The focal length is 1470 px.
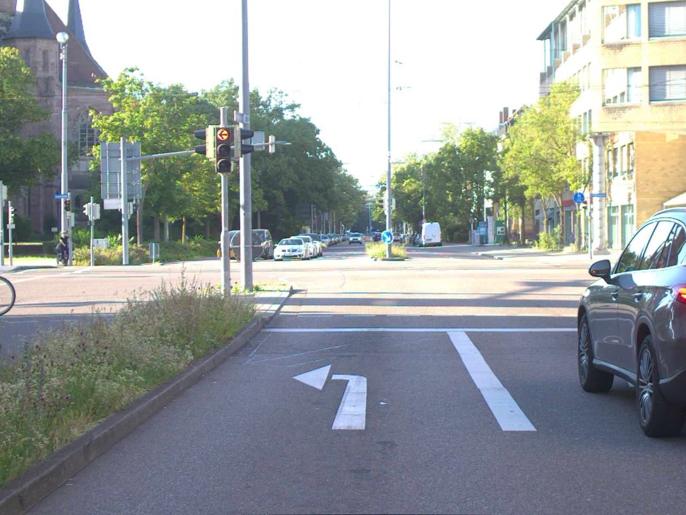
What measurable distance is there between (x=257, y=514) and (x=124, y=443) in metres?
2.44

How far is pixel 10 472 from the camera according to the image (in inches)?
308

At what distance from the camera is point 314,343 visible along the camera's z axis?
1860 cm

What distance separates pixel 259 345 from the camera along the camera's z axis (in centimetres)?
1835

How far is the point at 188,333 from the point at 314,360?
5.71ft

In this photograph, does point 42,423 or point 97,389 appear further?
point 97,389

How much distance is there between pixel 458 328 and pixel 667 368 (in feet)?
36.4

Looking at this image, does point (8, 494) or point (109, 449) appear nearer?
point (8, 494)

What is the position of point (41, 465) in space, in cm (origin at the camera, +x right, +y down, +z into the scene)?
(-172, 117, 839)

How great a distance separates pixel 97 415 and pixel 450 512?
3.47 m

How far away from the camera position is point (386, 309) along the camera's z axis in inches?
985

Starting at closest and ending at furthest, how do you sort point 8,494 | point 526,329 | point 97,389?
point 8,494 < point 97,389 < point 526,329

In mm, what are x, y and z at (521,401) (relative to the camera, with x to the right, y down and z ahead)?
(1548, 1245, 12744)

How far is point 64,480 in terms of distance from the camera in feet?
27.2

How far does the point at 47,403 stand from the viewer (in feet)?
31.5

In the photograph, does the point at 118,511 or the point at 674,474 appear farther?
the point at 674,474

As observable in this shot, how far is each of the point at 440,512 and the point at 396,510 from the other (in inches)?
9.5

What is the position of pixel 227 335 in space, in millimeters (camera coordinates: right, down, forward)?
(-1349, 907, 17263)

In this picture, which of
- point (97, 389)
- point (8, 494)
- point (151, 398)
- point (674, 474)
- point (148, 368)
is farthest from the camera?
point (148, 368)

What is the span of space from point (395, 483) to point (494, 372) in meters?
6.61

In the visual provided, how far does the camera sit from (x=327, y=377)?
1458 centimetres

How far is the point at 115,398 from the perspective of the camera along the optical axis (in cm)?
1101

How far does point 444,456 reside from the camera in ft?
31.9
